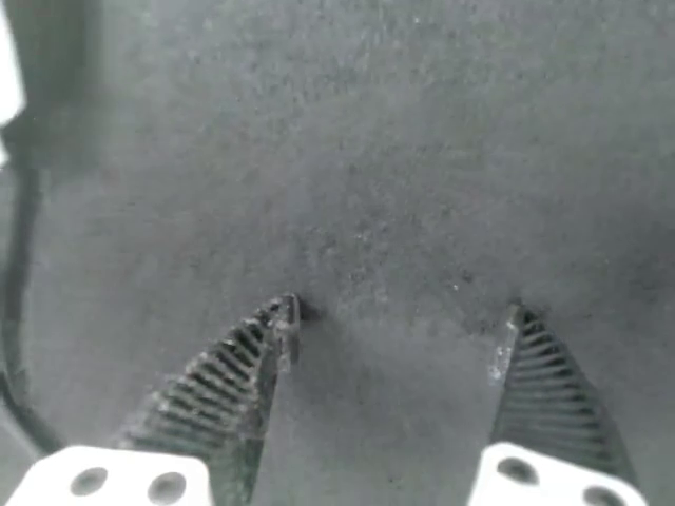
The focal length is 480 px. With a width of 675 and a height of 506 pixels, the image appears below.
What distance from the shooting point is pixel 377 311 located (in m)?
0.121

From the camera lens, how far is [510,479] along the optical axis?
0.073m

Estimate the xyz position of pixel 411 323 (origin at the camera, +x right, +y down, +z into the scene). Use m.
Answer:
(0.020, 0.020, 0.122)

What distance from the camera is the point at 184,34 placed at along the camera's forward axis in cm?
9.8

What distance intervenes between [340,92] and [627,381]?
10.5cm

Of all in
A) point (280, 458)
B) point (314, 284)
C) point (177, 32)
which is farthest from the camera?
point (280, 458)

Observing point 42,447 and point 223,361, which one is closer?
point 223,361

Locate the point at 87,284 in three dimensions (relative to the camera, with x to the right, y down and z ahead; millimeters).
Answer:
(-61, 10, 121)

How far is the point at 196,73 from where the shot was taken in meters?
0.101

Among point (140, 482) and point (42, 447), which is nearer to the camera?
point (140, 482)

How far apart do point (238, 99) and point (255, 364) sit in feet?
0.184

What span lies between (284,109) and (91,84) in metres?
0.041

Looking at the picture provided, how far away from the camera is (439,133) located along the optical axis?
0.104 meters

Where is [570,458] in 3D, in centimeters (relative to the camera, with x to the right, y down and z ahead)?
(3.8, 3.3, 7.6)

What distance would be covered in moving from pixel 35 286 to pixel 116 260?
23 mm

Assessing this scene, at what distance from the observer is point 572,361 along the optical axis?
0.096 m

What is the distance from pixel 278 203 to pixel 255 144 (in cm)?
1.4

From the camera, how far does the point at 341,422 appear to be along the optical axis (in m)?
0.135

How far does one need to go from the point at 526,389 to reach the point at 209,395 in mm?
59

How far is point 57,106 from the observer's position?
0.343 ft

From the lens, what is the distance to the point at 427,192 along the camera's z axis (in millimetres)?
109

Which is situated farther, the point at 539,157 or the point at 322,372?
the point at 322,372

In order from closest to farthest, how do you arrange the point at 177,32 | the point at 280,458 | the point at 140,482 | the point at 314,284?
the point at 140,482
the point at 177,32
the point at 314,284
the point at 280,458
